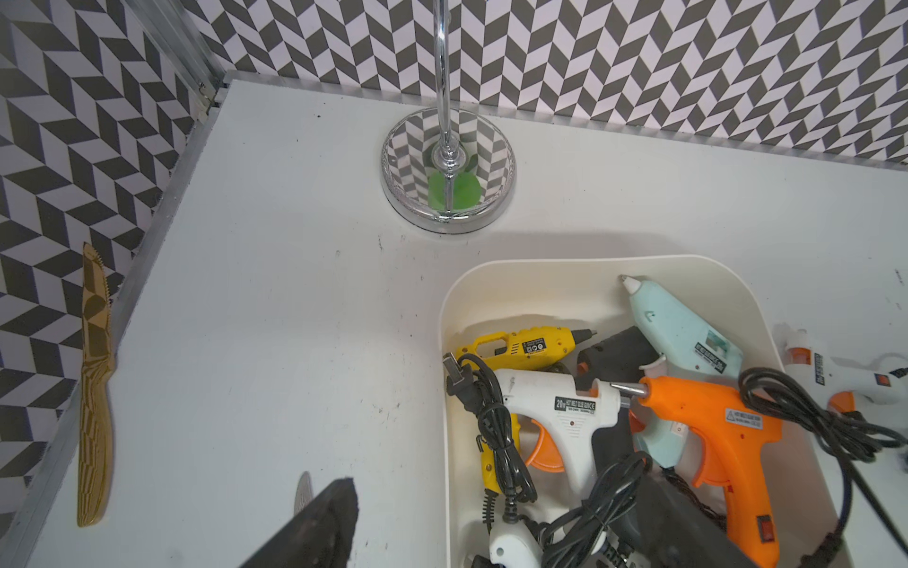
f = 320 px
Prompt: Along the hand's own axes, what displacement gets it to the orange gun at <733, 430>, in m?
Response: 0.188 m to the right, 0.095 m down and 0.099 m forward.

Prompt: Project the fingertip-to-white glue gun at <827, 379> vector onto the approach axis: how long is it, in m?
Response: Roughly 0.168 m.

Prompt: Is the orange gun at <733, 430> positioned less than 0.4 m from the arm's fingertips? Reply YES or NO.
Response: YES.

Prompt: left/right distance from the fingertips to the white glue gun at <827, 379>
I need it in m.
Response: 0.333 m to the right.

